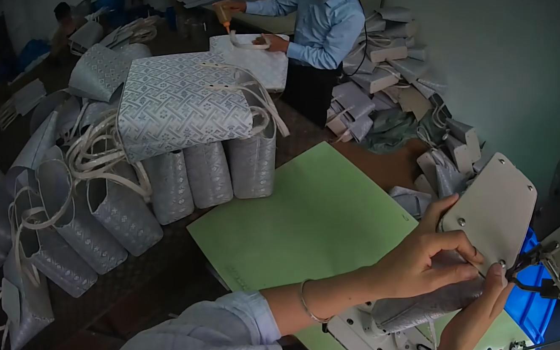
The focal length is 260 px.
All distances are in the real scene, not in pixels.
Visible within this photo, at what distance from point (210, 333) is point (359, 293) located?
17.0 cm

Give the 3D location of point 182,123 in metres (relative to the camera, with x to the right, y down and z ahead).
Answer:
(-0.180, -0.097, 0.453)

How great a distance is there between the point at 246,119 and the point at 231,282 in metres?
0.422

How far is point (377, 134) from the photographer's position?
2.076 meters

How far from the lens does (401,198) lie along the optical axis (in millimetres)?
1633

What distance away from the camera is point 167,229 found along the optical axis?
716 millimetres

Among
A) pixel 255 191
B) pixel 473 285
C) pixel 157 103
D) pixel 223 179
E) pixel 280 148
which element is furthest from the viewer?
pixel 280 148

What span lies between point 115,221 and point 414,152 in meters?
2.049

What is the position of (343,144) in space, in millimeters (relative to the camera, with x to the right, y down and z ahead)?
(525, -256, 2117)

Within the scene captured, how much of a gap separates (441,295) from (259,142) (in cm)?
48.0

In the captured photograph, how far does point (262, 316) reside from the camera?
0.310 metres

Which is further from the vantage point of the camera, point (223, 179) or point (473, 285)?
point (223, 179)

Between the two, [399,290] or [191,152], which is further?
[191,152]

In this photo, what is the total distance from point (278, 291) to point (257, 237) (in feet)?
1.362

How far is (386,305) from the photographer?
1.208 feet

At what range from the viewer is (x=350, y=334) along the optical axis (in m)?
0.543

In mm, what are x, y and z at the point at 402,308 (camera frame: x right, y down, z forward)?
(187, 205, 331)

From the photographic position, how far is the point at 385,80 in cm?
186.3

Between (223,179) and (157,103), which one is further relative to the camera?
(223,179)

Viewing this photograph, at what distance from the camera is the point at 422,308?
292 mm

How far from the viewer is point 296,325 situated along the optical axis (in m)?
0.316

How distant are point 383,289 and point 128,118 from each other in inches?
19.12

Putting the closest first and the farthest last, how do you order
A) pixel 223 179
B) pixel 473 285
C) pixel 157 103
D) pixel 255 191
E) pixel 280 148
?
pixel 473 285 < pixel 157 103 < pixel 223 179 < pixel 255 191 < pixel 280 148
